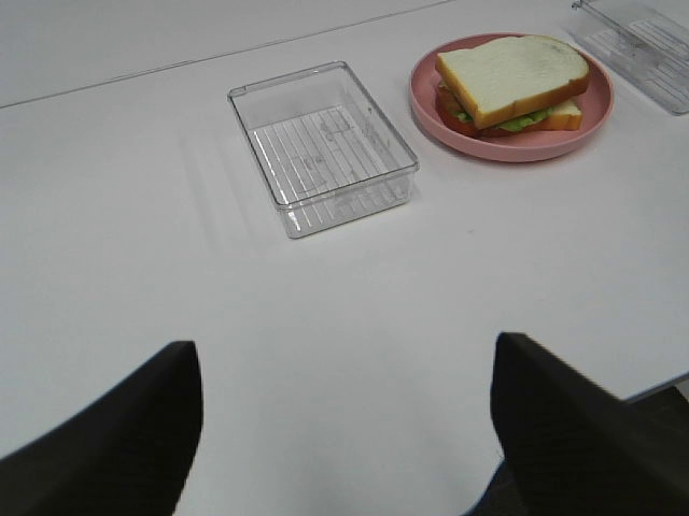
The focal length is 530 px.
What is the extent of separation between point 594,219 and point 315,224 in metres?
0.25

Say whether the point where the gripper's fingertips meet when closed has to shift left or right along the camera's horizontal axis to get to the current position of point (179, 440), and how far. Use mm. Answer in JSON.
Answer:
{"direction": "left", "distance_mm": 32}

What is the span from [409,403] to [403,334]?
0.179 feet

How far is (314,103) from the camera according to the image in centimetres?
59.6

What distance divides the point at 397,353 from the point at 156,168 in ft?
1.05

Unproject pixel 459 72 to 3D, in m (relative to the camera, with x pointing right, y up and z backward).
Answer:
(0.119, 0.165, -0.543)

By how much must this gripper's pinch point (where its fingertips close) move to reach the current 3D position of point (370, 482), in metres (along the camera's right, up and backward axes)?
(0.018, -0.125, -0.217)

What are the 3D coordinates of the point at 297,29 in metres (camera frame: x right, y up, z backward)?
(-0.061, 0.280, -0.727)

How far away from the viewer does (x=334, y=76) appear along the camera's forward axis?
0.58 metres

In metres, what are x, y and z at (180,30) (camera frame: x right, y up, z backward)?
(-0.224, 0.282, -0.739)

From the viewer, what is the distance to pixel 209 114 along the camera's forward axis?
0.61 m

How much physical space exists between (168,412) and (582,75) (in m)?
0.54

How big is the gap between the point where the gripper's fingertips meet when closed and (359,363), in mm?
279

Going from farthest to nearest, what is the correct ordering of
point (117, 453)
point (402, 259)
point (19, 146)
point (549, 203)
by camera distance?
point (19, 146) → point (549, 203) → point (402, 259) → point (117, 453)

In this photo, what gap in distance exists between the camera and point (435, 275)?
442 mm

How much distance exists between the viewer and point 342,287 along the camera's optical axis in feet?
1.44

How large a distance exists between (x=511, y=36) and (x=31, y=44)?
633 mm

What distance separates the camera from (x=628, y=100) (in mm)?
585

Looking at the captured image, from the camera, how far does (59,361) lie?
0.41 m

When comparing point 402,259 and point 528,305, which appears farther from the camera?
point 402,259

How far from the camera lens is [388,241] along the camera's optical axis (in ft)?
1.54

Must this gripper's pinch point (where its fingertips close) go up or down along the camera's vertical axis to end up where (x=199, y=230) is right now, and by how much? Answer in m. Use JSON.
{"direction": "up", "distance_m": 0.035}

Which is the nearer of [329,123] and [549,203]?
[549,203]

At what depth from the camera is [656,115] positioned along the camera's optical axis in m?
0.57

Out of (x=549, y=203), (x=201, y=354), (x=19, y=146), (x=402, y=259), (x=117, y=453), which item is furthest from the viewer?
(x=19, y=146)

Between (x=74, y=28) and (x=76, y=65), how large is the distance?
10.5 cm

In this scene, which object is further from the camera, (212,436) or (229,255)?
(229,255)
